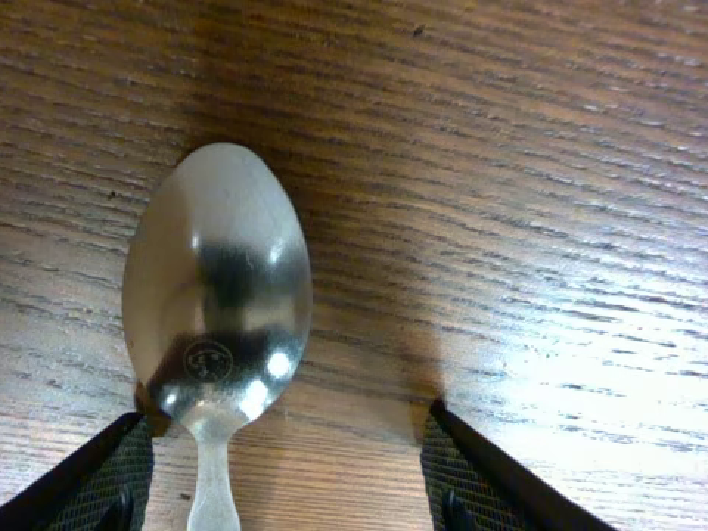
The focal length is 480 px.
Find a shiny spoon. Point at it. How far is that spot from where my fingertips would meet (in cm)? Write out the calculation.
Where the fingertips would meet: pixel (286, 436), depth ≈ 9.5 cm
Shiny spoon: pixel (219, 278), depth ≈ 6.7 cm
Forward = object depth − fingertip depth = 6.7 − 9.5 = -2.8 cm
Right of the fingertips ≈ -0.9 cm
Down from the fingertips ≈ -3.2 cm
Straight-line distance = √(forward² + right² + down²) = √((-2.8)² + (-0.9)² + (-3.2)²) = 4.3 cm
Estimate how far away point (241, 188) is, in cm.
6.6
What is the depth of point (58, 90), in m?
0.066
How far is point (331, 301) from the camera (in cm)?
8.2
